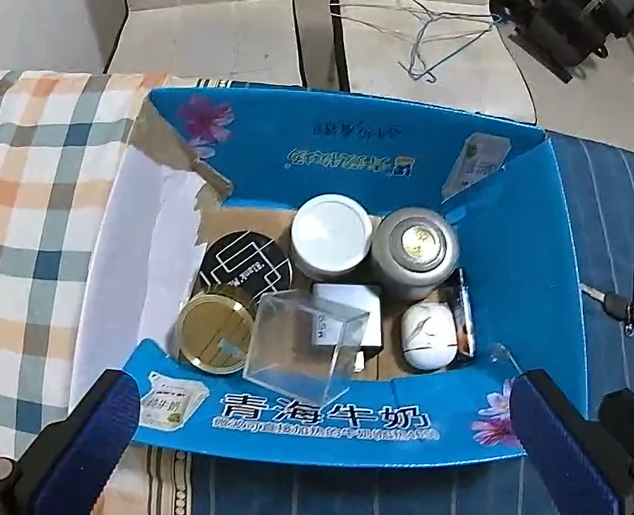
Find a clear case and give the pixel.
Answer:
(300, 347)

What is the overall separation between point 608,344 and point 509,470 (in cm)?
16.7

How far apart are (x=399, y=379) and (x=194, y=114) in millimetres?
264

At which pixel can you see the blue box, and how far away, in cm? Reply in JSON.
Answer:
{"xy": [326, 421], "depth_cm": 29.0}

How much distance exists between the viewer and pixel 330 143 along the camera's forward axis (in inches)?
13.91

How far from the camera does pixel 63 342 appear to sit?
13.89 inches

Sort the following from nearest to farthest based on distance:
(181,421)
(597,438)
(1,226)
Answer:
(597,438)
(181,421)
(1,226)

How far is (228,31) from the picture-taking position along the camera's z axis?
0.883 meters

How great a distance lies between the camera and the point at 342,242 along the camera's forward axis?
36.2 centimetres

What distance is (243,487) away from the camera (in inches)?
12.79

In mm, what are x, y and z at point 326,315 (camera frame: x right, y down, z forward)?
(7, 43, 332)

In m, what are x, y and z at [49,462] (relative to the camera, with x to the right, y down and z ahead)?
(-0.053, 0.041, 0.072)

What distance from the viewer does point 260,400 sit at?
0.310m

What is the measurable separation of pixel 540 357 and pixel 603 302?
0.550ft

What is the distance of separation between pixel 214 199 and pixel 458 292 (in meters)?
0.225

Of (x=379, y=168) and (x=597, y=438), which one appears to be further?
(x=379, y=168)

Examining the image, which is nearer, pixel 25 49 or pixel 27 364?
pixel 27 364

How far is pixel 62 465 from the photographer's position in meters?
0.074

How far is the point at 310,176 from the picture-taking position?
381mm
